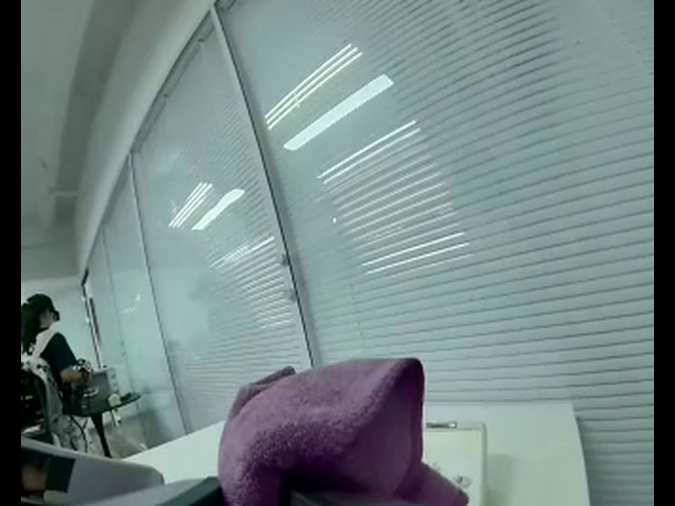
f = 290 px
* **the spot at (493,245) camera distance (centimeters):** 57.9
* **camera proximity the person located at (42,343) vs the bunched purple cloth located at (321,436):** bunched purple cloth
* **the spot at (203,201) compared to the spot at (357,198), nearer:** spot at (357,198)
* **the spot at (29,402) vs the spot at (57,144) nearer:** spot at (29,402)
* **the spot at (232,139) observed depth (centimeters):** 102.5
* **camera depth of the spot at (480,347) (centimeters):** 57.5
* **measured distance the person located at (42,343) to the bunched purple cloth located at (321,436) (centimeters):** 189.5
